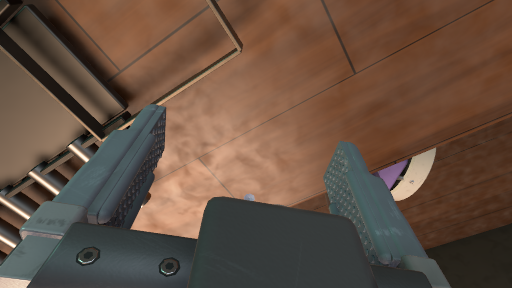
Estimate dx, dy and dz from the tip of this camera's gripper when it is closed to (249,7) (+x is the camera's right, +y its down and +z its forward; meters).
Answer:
(-0.003, -0.135, 0.117)

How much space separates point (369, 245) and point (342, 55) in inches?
9.36

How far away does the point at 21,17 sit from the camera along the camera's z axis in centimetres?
27.1

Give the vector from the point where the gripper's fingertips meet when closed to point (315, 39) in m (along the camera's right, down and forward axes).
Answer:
(0.065, -0.109, 0.132)

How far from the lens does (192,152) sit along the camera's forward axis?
373 millimetres

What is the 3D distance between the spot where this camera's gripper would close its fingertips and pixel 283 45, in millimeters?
174

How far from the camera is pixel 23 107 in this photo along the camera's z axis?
324 millimetres

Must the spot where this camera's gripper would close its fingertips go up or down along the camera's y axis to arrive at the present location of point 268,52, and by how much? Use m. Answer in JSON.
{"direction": "up", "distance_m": 0.098}

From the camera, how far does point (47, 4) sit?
0.916 feet

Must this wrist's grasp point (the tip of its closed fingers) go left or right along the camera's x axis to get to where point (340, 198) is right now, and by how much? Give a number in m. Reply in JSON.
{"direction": "right", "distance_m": 0.045}

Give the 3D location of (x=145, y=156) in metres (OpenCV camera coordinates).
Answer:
(-0.045, 0.005, 0.113)

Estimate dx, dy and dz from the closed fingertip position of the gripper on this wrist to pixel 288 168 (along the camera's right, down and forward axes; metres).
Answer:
(0.048, 0.033, 0.224)

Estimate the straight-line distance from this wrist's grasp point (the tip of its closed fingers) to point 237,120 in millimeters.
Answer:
190

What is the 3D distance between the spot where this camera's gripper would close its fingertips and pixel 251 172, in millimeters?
234

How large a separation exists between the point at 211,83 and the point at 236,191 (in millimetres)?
167

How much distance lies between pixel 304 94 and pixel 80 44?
251 millimetres

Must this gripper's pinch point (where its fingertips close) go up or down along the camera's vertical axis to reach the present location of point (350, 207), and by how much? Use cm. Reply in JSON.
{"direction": "down", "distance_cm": 2.9}

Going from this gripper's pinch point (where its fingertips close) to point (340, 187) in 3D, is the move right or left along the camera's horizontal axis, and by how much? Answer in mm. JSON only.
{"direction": "right", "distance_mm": 46}

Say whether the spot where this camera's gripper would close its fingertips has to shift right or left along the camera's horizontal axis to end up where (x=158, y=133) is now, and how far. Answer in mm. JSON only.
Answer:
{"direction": "left", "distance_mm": 46}

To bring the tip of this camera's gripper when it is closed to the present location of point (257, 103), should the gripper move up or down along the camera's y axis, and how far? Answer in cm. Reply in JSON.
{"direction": "up", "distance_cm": 4.9}
